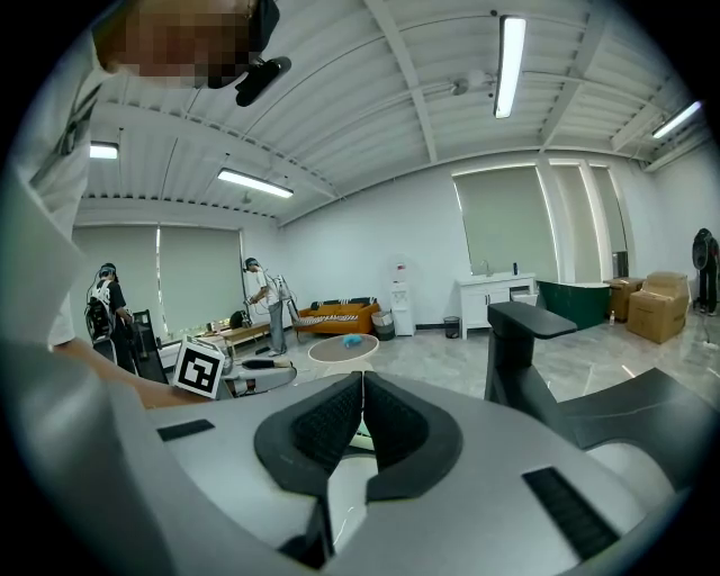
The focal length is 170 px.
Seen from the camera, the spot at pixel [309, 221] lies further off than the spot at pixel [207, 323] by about 3.4 feet.
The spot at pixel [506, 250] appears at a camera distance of 7.2 feet.
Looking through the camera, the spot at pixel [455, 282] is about 8.3 feet away.
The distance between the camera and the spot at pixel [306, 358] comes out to 7.7 feet.
